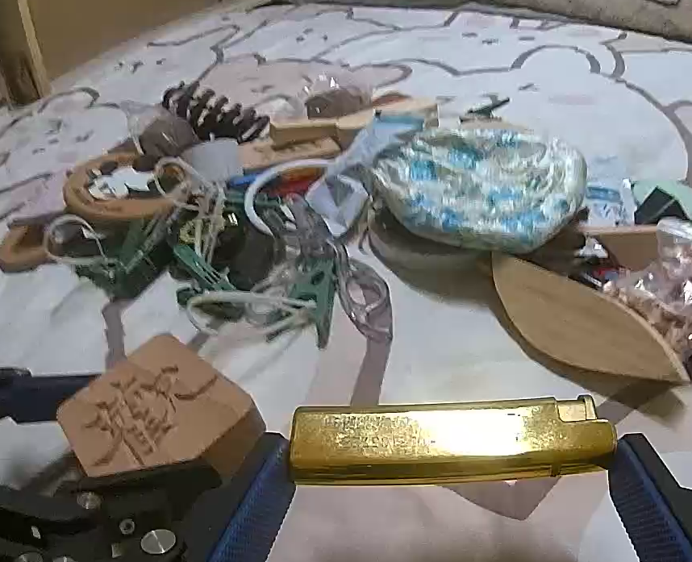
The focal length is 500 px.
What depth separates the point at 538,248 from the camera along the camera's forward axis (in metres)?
0.22

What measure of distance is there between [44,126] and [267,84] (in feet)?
1.12

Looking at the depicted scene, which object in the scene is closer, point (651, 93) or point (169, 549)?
point (169, 549)

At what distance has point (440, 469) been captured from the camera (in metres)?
0.11

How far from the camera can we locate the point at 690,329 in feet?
0.52

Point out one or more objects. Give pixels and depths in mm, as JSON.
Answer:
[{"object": "leaf-shaped wooden board", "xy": [580, 312], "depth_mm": 180}, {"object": "gold lighter", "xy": [451, 441], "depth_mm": 110}]

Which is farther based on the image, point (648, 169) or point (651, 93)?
point (651, 93)

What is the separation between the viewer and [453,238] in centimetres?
22.4

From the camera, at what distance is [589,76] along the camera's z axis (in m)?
0.46

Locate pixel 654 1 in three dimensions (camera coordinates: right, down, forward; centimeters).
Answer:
(47.6, -48.2, 61.3)

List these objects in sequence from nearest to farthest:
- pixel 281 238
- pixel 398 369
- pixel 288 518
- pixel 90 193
pixel 288 518
pixel 398 369
pixel 281 238
pixel 90 193

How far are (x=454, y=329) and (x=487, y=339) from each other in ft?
0.05

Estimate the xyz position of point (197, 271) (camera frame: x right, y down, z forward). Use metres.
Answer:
(-0.079, -0.006, 0.257)

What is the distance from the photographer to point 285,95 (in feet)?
1.75

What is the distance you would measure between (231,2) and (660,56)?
99.4cm

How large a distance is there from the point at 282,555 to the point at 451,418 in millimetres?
84

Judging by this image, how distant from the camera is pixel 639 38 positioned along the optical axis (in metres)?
0.58

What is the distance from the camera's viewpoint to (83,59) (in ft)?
3.04
